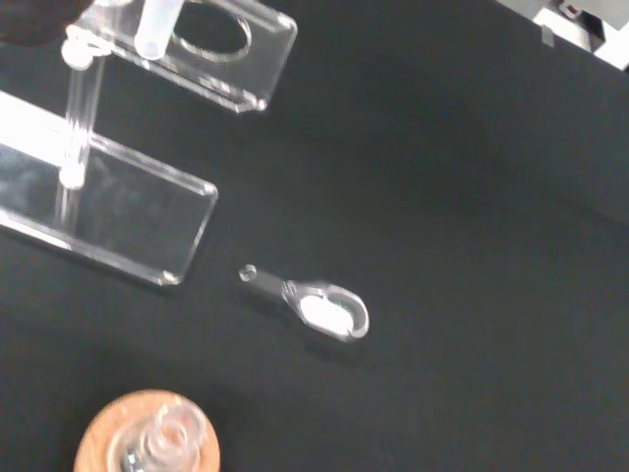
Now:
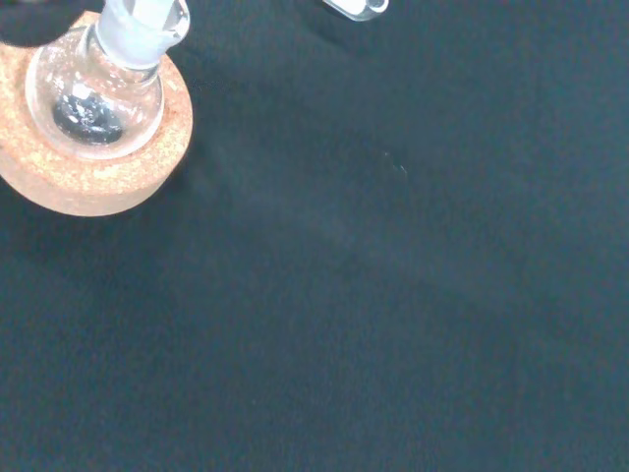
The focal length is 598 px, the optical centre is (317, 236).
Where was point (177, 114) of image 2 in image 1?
[209, 460]
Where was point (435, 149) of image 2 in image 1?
[416, 437]
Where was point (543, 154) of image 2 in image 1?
[512, 425]
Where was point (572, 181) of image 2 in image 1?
[542, 446]
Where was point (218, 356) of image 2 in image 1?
out of view
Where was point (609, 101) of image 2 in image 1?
[570, 365]
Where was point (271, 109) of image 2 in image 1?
[281, 427]
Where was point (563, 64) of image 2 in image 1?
[523, 339]
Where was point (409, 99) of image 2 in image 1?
[391, 396]
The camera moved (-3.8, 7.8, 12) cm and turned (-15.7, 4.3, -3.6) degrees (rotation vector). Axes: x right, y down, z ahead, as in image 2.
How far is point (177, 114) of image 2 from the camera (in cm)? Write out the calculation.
Same point in image 1: (209, 460)
Lens distortion: small
Without the rotation = (209, 460) rotated by (15.7, -4.3, 3.6) degrees = (161, 281)
Shift in y = 281 - 114 = 167 px
Pixels from centre = 281 - 236 = 45 px
Depth = (focal length × move down - pixels from centre × move ahead) / shift = (598 × 7.8 - 45 × 12) / 167 = (4664.4 - 540) / 167 = 4124.4 / 167 = 24.7 cm
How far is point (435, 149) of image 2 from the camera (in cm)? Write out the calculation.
Same point in image 1: (416, 437)
Lens distortion: small
Without the rotation = (416, 437) rotated by (15.7, -4.3, 3.6) degrees = (359, 269)
Shift in y = 269 - 149 = 120 px
Pixels from centre = 269 - 236 = 33 px
Depth = (focal length × move down - pixels from centre × move ahead) / shift = (598 × 7.8 - 33 × 12) / 120 = (4664.4 - 396) / 120 = 4268.4 / 120 = 35.6 cm
